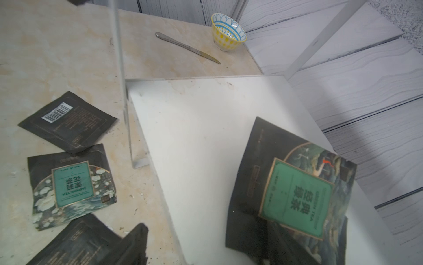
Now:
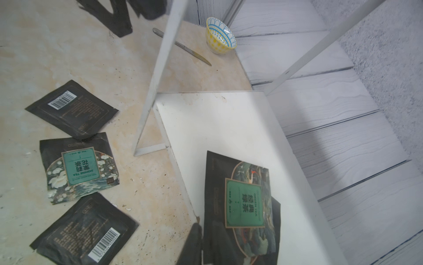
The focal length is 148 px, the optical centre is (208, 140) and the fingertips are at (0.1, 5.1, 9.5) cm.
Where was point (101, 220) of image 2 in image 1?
[92, 248]
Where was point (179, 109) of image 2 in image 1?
[164, 100]
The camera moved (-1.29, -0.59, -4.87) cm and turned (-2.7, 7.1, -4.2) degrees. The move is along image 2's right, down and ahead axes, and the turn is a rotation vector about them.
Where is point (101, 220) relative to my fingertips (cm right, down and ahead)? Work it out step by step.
In image 1: (92, 248)
Lens distortion: small
Without the rotation = (92, 248) rotated by (2.7, -7.1, 4.2) degrees = (55, 239)
Disparity in x = 55 − 101 = -46 px
Pixels from centre = 55 − 208 = -153 px
Depth = (focal length × move right − pixels from centre × move ahead) ÷ disparity = (148 × (-1.29) − (-153) × (-4.87)) ÷ (-46) = (-190.92 − 745.11) ÷ (-46) = -936.03 ÷ (-46) = 20.3 cm
Right of the camera ≈ -14.7 cm
Down from the camera ≈ 10.0 cm
From the fingertips = (right, down, depth) − fingertips = (-14.7, 10.0, 20.3) − (0.1, 5.1, 9.5) = (-14.8, 4.9, 10.8) cm
Between the fingers? no
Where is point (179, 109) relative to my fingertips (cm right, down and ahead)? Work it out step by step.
In image 1: (164, 100)
Lens distortion: small
Without the rotation = (164, 100) rotated by (2.7, -7.1, 4.2) degrees = (146, 86)
Disparity in x = 146 − 179 = -33 px
Pixels from centre = 146 − 208 = -62 px
Depth = (focal length × move right − pixels from centre × move ahead) ÷ disparity = (148 × (-1.29) − (-62) × (-4.87)) ÷ (-33) = (-190.92 − 301.94) ÷ (-33) = -492.86 ÷ (-33) = 14.9 cm
Right of the camera ≈ -3.0 cm
Down from the camera ≈ -2.9 cm
From the fingertips = (right, down, depth) − fingertips = (-3.0, -2.9, 14.9) − (0.1, 5.1, 9.5) = (-3.1, -8.0, 5.4) cm
Between the fingers? no
